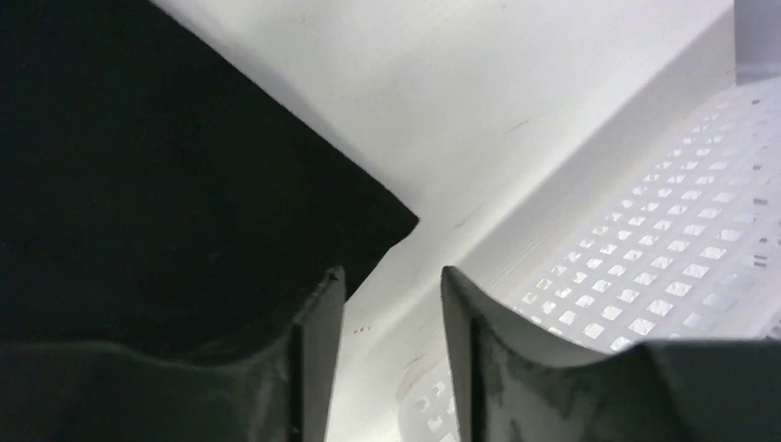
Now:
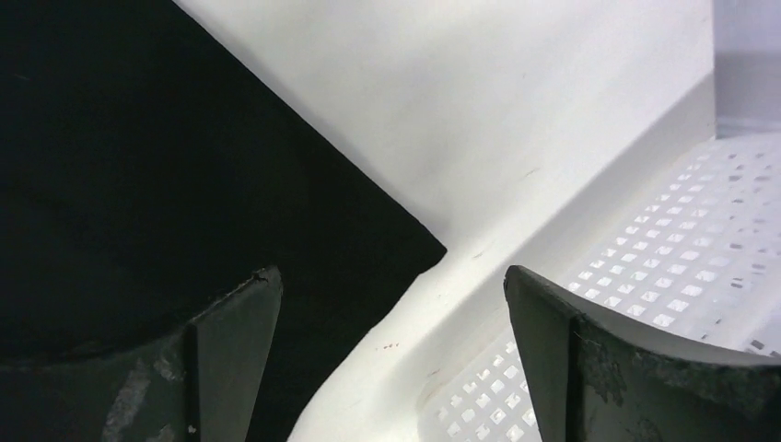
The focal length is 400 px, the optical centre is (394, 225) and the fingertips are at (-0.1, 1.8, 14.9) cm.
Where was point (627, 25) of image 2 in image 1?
out of view
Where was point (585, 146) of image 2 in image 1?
[584, 94]
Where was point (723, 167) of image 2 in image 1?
[746, 114]
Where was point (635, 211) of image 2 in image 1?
[644, 169]
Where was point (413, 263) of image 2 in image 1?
[383, 238]
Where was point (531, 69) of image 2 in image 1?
[515, 0]
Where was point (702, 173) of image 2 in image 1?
[721, 123]
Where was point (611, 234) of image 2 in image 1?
[616, 196]
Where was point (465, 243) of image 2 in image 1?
[444, 211]
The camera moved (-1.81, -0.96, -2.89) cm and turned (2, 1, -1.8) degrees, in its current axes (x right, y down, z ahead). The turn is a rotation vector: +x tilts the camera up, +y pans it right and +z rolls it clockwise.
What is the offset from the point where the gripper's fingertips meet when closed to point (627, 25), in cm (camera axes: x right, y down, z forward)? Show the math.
Match in image 1: out of view, so can't triangulate
Depth ≈ 21.4 cm
Right of the camera ≈ 12.7 cm
Down from the camera ≈ -10.9 cm
Offset = (right, down, depth) - fingertips = (12.7, -10.9, 21.4) - (-0.1, 1.8, 14.9) = (12.8, -12.7, 6.5) cm
Between the fingers? no
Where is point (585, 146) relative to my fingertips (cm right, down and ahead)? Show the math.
Match in image 1: (584, 94)
Lens distortion: small
Corrected for the turn = (584, 94) rotated by (-2, -1, 1.8) degrees = (577, 116)
Parallax in y = 116 - 146 = -30 px
Pixels from centre = 116 - 225 = -109 px
Depth = (focal length · move down - pixels from centre · move ahead) / parallax = (400 · (-0.96) - (-109) · (-2.89)) / (-30) = (-384 - 315.01) / (-30) = -699.01 / (-30) = 23.3 cm
Right of the camera = (x - centre x) · depth / focal length = (585 - 394) · 23.3 / 400 = 11.1 cm
Down from the camera = (y - centre y) · depth / focal length = (146 - 225) · 23.3 / 400 = -4.6 cm
Offset = (right, down, depth) - fingertips = (11.1, -4.6, 23.3) - (-0.1, 1.8, 14.9) = (11.2, -6.4, 8.4) cm
Between the fingers? no
